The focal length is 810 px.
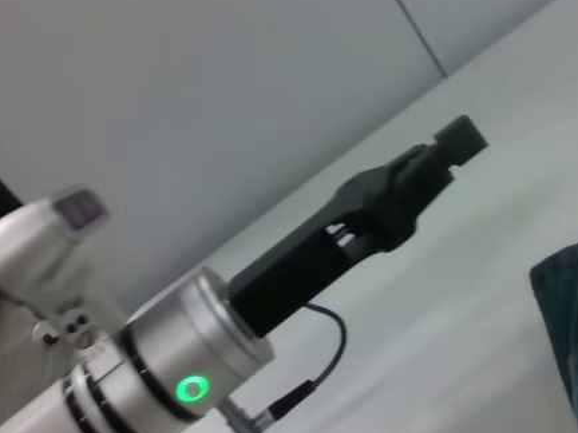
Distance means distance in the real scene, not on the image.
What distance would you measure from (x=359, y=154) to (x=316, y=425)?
0.34m

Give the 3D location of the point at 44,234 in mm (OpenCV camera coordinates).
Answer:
(-108, 8, 370)

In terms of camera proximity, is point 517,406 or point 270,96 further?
point 270,96

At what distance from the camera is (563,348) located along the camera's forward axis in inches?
14.64

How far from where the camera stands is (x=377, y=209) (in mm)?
384

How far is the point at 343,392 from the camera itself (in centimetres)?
47.8

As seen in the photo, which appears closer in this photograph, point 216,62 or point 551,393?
point 551,393

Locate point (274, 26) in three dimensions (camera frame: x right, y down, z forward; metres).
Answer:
(-0.013, -0.178, 0.753)

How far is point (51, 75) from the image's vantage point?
723mm

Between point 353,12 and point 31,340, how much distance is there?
2.68m

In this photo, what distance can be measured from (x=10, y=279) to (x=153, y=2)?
1.369 ft

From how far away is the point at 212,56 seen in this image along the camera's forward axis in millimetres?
749

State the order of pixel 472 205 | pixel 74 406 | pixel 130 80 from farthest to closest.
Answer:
pixel 130 80 → pixel 472 205 → pixel 74 406

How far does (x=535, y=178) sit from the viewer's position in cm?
53.0

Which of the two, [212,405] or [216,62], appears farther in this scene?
[216,62]

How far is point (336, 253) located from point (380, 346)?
0.12 m

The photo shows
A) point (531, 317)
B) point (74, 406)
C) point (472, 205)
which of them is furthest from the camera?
point (472, 205)

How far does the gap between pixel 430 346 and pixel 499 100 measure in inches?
11.03

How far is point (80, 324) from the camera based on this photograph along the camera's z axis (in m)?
0.39

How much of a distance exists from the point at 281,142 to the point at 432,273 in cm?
31.3

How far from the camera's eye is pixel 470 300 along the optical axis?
18.48 inches

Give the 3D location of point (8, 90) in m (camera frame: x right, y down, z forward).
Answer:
(-0.240, -0.110, 0.720)

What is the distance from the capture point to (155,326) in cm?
38.3
